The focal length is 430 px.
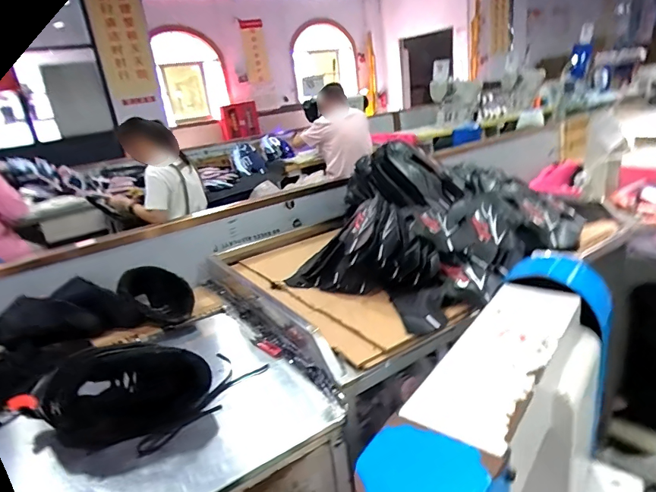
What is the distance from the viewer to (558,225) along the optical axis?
95.0 centimetres

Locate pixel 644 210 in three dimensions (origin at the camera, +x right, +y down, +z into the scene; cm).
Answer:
(90.0, -10.0, 122.5)

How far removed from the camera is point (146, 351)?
0.655 meters

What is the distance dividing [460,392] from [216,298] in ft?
2.537

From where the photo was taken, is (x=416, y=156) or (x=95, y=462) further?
(x=416, y=156)

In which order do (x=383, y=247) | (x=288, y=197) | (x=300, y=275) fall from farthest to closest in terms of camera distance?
(x=288, y=197) > (x=300, y=275) > (x=383, y=247)

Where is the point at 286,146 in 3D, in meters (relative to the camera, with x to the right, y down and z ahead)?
(-0.276, -0.661, 2.870)

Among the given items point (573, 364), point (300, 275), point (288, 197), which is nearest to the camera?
point (573, 364)

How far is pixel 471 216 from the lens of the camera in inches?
38.74

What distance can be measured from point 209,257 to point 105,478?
58.1cm

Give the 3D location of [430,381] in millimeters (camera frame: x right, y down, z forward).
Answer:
(94, 124, 394)

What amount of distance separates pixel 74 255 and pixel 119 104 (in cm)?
76.5

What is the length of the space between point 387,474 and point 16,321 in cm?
94.3

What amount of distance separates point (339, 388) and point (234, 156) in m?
2.420

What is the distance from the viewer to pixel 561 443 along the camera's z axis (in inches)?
17.18

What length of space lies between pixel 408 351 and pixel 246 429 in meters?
0.290

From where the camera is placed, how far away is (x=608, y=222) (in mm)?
1103

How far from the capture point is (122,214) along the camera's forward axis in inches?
91.26

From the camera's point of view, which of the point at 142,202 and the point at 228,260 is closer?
the point at 228,260

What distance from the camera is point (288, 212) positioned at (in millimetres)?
1268

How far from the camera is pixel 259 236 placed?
1.237m

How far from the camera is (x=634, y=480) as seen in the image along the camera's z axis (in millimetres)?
607

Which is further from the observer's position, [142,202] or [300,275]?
[142,202]
